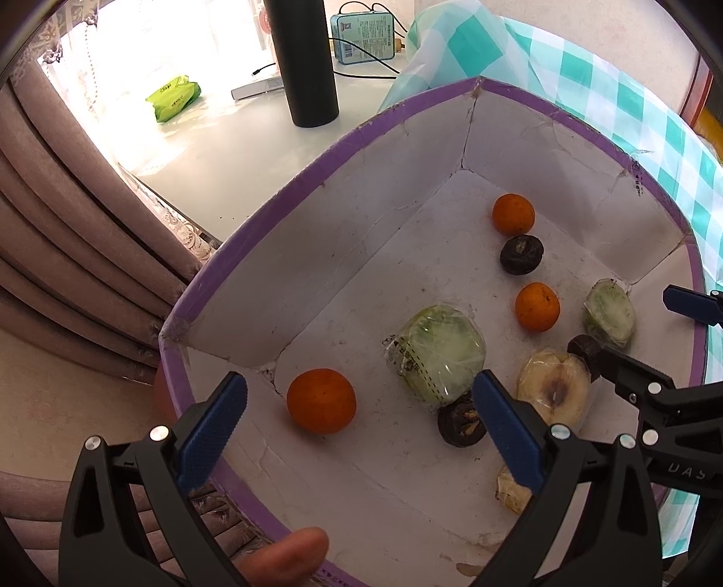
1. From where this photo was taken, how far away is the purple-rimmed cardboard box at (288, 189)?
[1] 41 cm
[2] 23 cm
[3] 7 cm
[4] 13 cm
4
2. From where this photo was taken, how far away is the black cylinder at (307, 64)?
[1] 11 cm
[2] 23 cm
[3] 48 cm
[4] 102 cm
2
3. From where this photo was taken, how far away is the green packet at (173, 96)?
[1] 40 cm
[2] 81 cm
1
